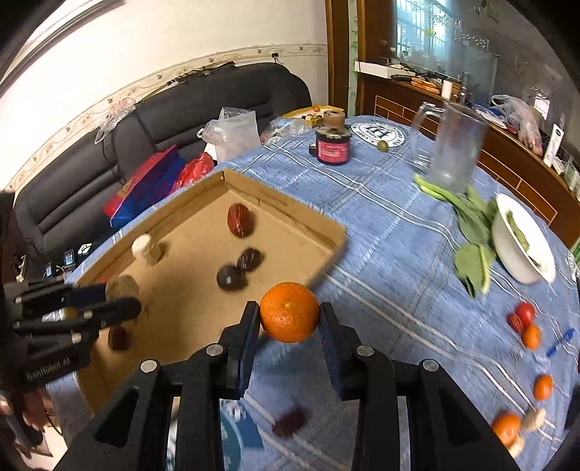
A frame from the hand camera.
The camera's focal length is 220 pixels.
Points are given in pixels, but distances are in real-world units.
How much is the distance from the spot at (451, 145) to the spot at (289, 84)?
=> 1068 mm.
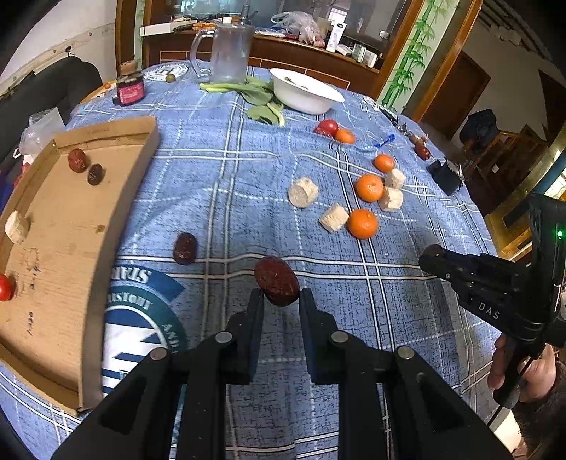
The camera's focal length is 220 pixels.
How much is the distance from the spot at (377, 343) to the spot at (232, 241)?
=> 158 mm.
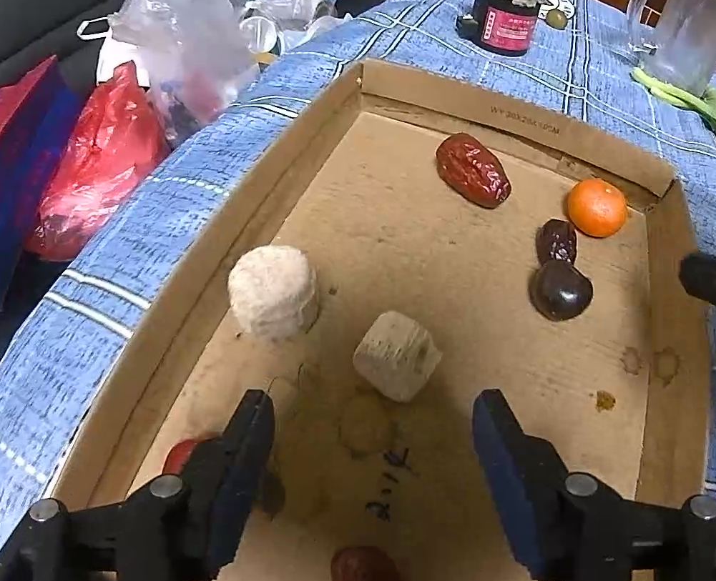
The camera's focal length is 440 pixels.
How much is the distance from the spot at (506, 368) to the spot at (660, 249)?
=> 124 mm.
